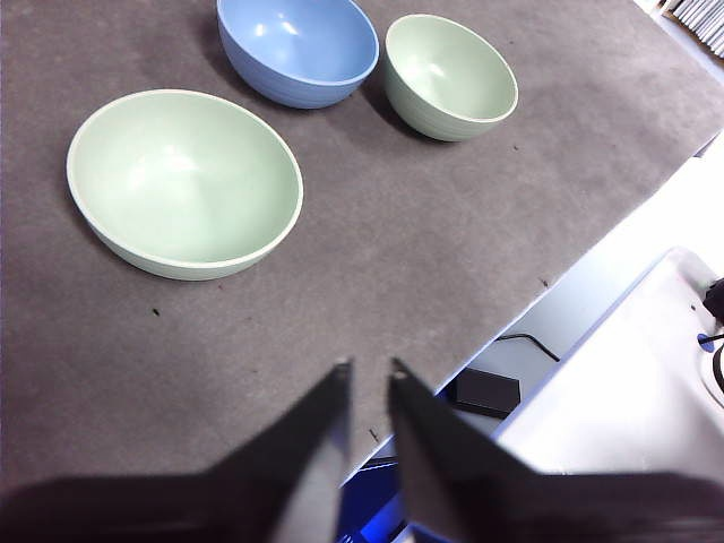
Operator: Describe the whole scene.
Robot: Three empty bowls, two pale green and one blue, sit on a brownish-grey surface. A blurry dark gripper reaches in from the bottom edge. To the right, past the edge of the surface, there is a white surface, a black box and some dark cables.
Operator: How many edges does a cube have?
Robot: 12 edges
Operator: How far does the camera sit from the spot at pixel (428, 32)?
Robot: 523 mm
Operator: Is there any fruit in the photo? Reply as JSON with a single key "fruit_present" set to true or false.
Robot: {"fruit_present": false}
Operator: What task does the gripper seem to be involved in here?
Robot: Probably handling or arranging bowls
